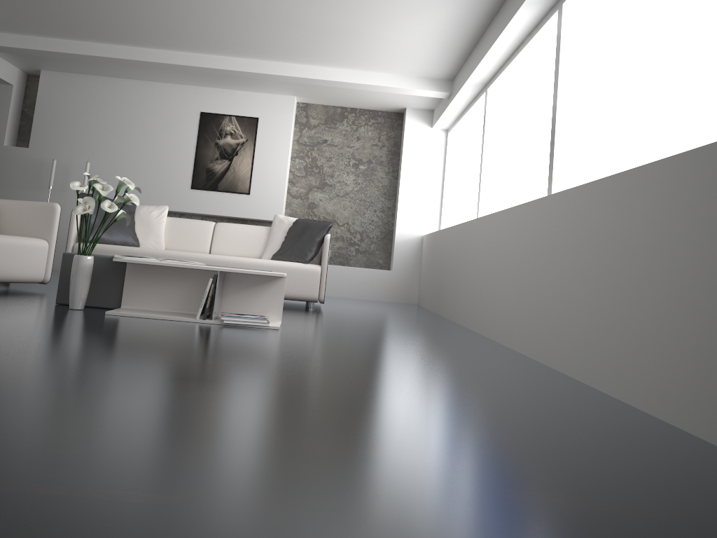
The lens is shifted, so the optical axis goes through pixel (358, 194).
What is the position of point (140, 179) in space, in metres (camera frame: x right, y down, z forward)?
(-2.75, -0.19, 7.78)

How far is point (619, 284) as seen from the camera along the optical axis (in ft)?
7.81

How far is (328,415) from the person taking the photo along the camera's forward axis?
1633 millimetres

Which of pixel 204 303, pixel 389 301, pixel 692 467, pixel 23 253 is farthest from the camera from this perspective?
pixel 389 301

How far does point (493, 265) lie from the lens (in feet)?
14.0

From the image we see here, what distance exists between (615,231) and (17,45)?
6.44m

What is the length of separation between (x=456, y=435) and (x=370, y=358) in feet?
3.96

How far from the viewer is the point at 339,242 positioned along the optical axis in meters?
8.07

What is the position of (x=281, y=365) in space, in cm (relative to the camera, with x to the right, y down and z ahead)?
(-29, 65, 234)

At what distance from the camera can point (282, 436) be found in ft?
4.61

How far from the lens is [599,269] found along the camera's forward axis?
2.57 metres

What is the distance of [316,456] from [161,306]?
2703 millimetres

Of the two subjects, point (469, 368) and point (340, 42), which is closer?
point (469, 368)

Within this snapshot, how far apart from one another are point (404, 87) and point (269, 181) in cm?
223

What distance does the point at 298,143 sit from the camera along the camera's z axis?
323 inches

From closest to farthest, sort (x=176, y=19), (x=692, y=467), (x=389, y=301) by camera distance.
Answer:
(x=692, y=467)
(x=176, y=19)
(x=389, y=301)

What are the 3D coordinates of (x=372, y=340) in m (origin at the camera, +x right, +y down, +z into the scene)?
(0.08, 0.81, 3.41)

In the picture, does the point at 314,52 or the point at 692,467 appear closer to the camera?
the point at 692,467

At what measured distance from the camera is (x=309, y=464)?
1223 mm

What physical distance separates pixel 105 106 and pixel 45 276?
382 centimetres

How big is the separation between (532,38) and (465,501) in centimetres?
405

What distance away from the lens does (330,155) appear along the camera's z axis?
8.19 meters

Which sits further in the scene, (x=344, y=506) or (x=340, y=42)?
(x=340, y=42)
